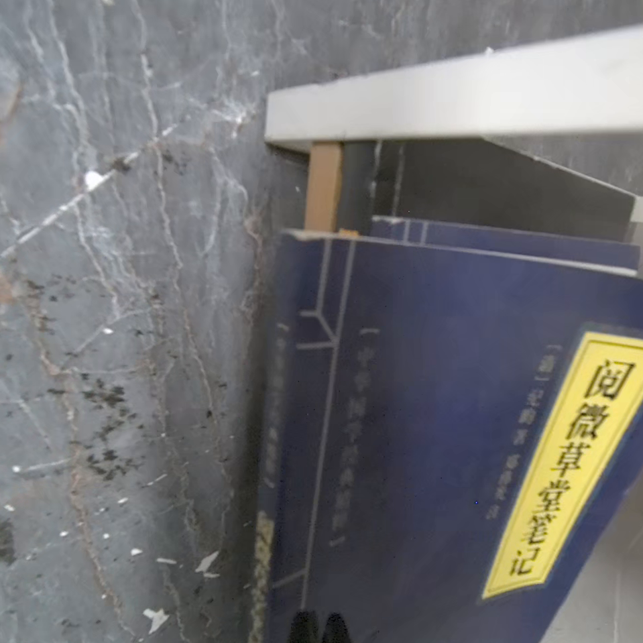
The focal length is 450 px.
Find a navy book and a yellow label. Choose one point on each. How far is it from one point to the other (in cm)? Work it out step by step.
Navy book: at (477, 377), depth ≈ 11.1 cm
Yellow label: at (615, 368), depth ≈ 13.0 cm
Offset in the image plane ≈ 4.7 cm
Depth offset = 13.0 - 11.1 = 1.9 cm
Distance = sqrt(offset in the image plane^2 + depth offset^2) = sqrt(4.7^2 + 1.9^2) = 5.1 cm
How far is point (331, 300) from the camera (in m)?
0.083
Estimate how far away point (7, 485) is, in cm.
12.2
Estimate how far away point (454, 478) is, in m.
0.124
